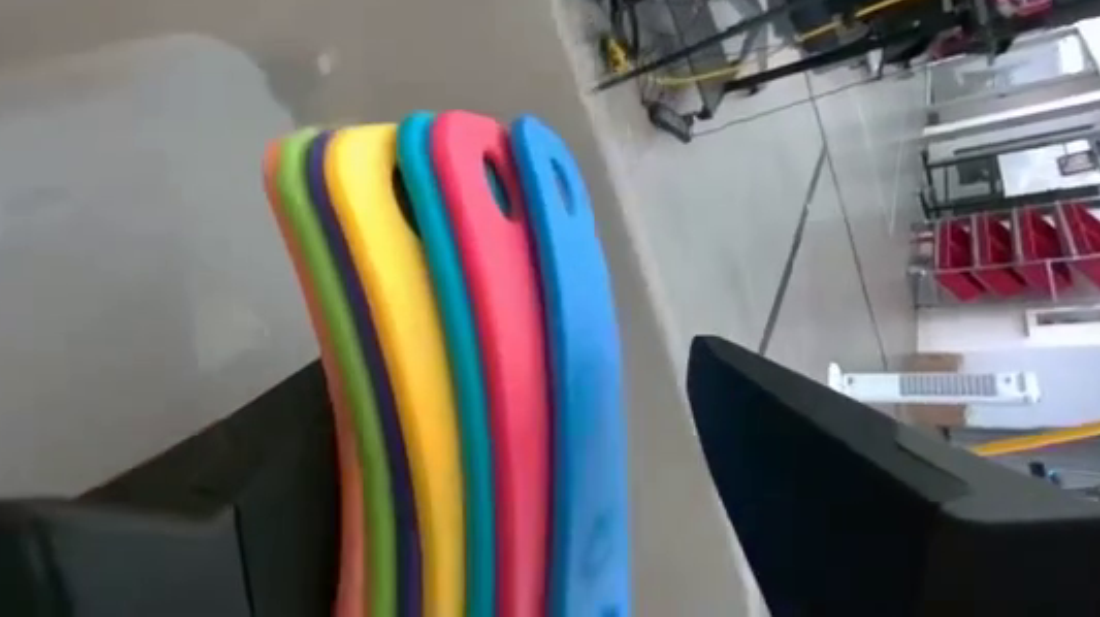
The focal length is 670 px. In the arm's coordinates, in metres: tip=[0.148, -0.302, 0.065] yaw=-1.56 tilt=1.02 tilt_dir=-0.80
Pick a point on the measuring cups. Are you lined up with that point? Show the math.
Measuring cups: pixel (453, 370)
Spot straight below the gripper: (303, 378)
Gap right in the image ~ -0.037 m, after correcting for the viewing angle (in raw pixels, the point is right of the landing spot)
Gap up in the image ~ -0.005 m
Image right, in the arm's axes = (cos(yaw), sin(yaw)) = (cos(-1.56), sin(-1.56)) = (0.011, -1.000)
Image up, in the arm's axes = (-sin(yaw), cos(yaw)) = (1.000, 0.011)
Move = gap right * image right + gap up * image up = -0.037 * (0.011, -1.000) + (-0.005) * (1.000, 0.011) = (-0.005, 0.037) m
Target = tip + move = (0.148, -0.302) + (-0.005, 0.037) = (0.143, -0.265) m
Length of the move = sqrt((-0.005)**2 + 0.037**2) = 0.037 m
Lined up (within 0.02 m)? 0.037 >= 0.02, so no
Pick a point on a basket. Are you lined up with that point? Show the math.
Basket: pixel (48, 203)
Spot straight below the gripper: (303, 378)
Gap right in the image ~ -0.054 m
Gap up in the image ~ 0.028 m
Image right, in the arm's axes = (cos(yaw), sin(yaw)) = (cos(-1.56), sin(-1.56)) = (0.011, -1.000)
Image up, in the arm's axes = (-sin(yaw), cos(yaw)) = (1.000, 0.011)
Move = gap right * image right + gap up * image up = -0.054 * (0.011, -1.000) + 0.028 * (1.000, 0.011) = (0.027, 0.054) m
Target = tip + move = (0.148, -0.302) + (0.027, 0.054) = (0.175, -0.248) m
Length of the move = sqrt(0.027**2 + 0.054**2) = 0.060 m
Lined up (within 0.02 m)? 0.060 >= 0.02, so no
